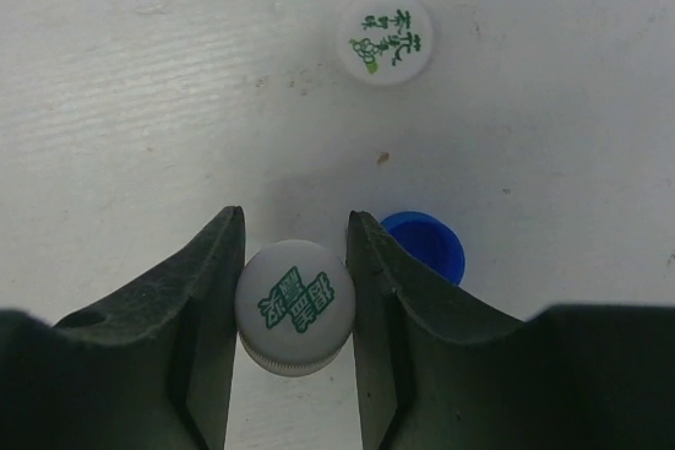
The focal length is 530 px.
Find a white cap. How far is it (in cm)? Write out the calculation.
Position in the image: (293, 296)
Edge pixels: (295, 240), (295, 375)
Size in pixels = 375 - 240 = 135 px
Physical size ≈ 2.9 cm
Distance = focal length × physical size / size in pixels = 530 × 2.9 / 135 = 11.4 cm
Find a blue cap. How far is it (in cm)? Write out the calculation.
Position in the image: (423, 236)
Edge pixels: (391, 215), (465, 264)
Size in pixels = √((465 - 391)² + (264 - 215)²) = 89 px
Physical size ≈ 2.8 cm
Distance = focal length × physical size / size in pixels = 530 × 2.8 / 89 = 16.7 cm
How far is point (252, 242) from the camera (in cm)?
17.6
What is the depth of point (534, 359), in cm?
3.5
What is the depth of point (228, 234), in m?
0.120
